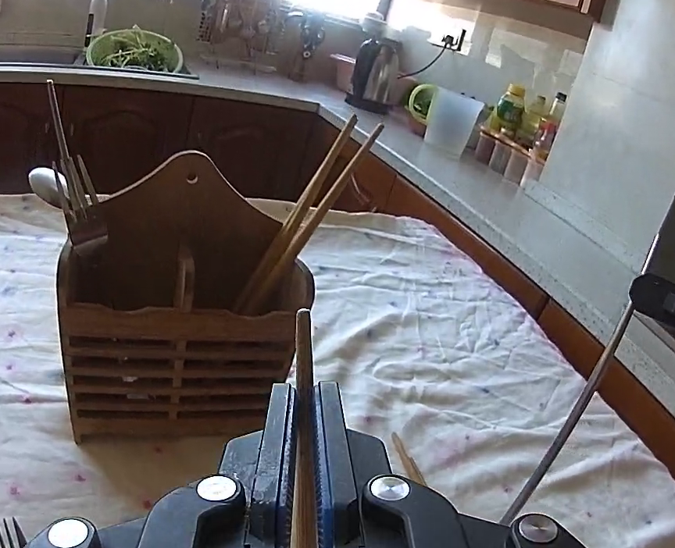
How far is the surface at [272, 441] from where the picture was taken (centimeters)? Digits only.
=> 9.5
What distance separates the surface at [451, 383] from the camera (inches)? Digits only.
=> 18.2
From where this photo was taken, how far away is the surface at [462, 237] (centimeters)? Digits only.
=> 84.1
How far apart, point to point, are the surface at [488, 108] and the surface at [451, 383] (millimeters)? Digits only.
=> 1173
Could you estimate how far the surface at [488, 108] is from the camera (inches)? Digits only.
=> 54.7
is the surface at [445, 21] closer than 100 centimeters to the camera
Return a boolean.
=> False
